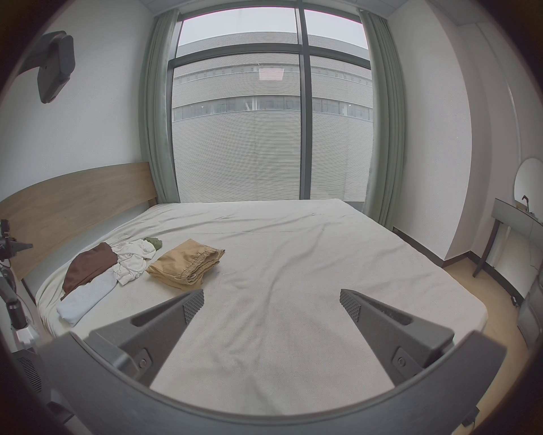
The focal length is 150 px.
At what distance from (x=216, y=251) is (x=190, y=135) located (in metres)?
1.383

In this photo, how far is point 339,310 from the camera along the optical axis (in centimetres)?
32.7

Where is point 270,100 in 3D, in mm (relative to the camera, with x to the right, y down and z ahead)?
(-3, -1140, 1184)

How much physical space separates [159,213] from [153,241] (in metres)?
0.634

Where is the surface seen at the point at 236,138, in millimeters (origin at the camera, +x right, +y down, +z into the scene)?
(-338, -783, 1307)

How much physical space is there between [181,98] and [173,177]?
0.853 metres

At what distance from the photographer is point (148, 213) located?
1093 mm

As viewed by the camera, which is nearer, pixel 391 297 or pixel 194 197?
pixel 391 297

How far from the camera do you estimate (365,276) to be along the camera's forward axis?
430 millimetres

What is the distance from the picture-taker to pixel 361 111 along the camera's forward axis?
3.723ft

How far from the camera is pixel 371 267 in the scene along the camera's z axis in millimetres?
469

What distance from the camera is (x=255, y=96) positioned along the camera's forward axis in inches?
45.75

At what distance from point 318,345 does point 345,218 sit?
0.839 m

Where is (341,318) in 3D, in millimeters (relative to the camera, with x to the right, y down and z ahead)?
(178, 252, 305)

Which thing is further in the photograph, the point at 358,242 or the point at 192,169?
the point at 192,169

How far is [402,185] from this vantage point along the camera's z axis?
4.026 feet

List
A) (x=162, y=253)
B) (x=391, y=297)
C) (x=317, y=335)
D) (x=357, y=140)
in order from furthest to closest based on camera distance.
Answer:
(x=357, y=140)
(x=162, y=253)
(x=391, y=297)
(x=317, y=335)

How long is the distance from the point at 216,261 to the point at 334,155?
1.390 meters

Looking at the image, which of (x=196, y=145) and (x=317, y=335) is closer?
(x=317, y=335)

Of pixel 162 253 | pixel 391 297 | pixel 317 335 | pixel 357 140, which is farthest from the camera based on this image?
pixel 357 140

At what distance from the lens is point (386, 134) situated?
1087 millimetres

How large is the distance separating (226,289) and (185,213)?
0.889 metres

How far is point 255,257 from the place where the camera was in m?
0.567
